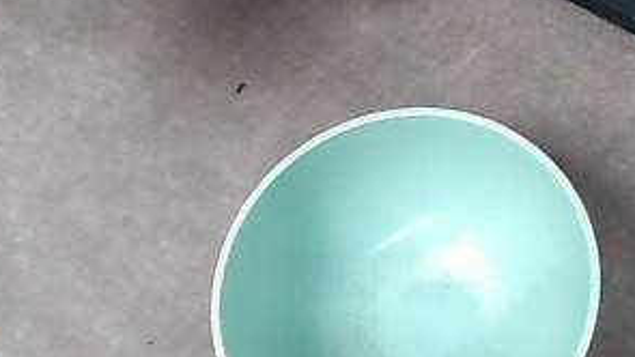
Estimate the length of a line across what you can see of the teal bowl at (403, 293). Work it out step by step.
Actual size ~ 11.8 cm
Opposite edges: (212, 295), (599, 295)
Apparent size = 599 - 212 = 387 px
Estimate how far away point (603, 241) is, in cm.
33.2
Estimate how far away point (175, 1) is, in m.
0.429
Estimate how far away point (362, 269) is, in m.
0.346
